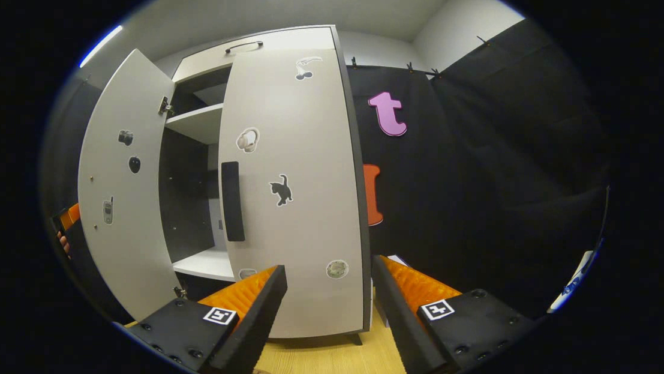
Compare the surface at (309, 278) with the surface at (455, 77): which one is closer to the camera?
The surface at (309, 278) is in front.
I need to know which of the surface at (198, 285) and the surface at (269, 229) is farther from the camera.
The surface at (198, 285) is the more distant one.
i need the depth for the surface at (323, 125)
353 millimeters or so.
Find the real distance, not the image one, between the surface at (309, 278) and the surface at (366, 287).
I'd say 123 millimeters.
